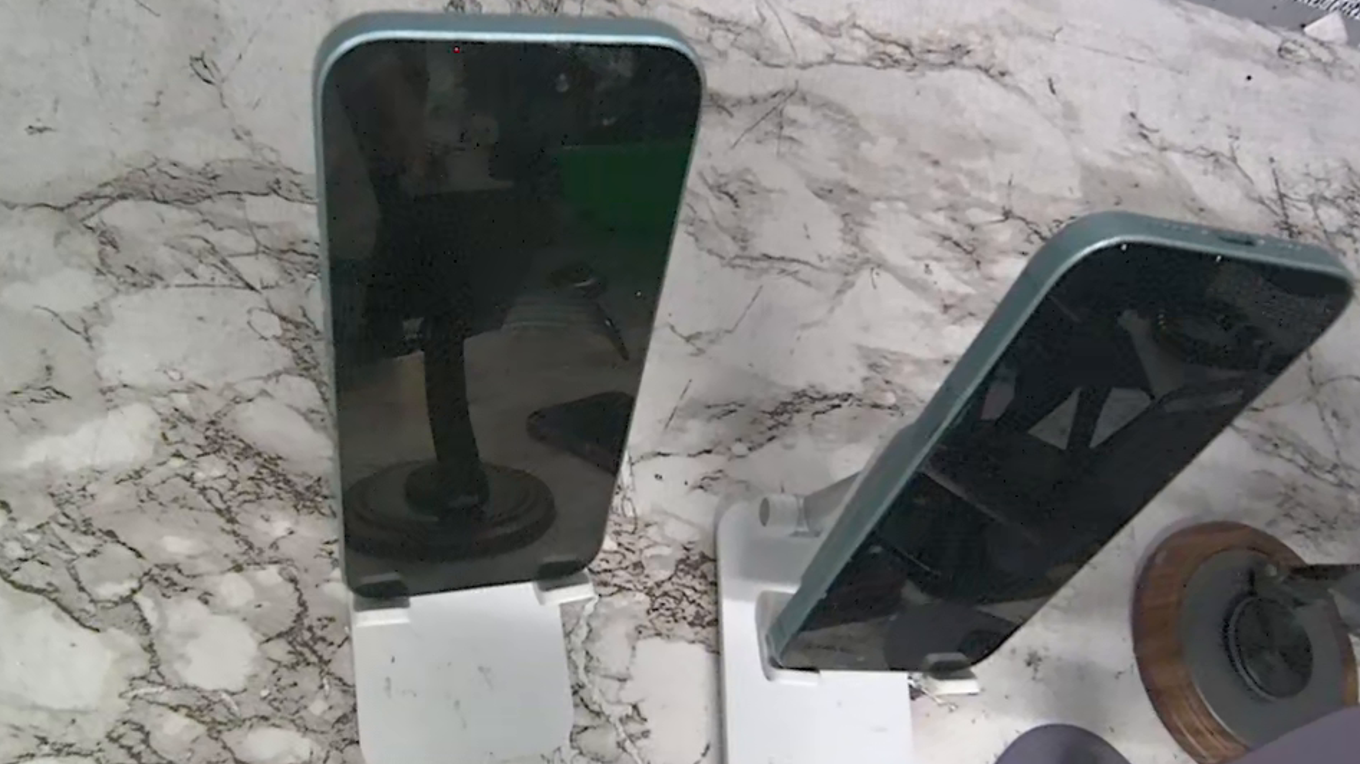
The true width of the phone is 2.7 in.
Straight-line distance, the phone @ (504, 308) to the white stand @ (461, 677): 5.3 in.
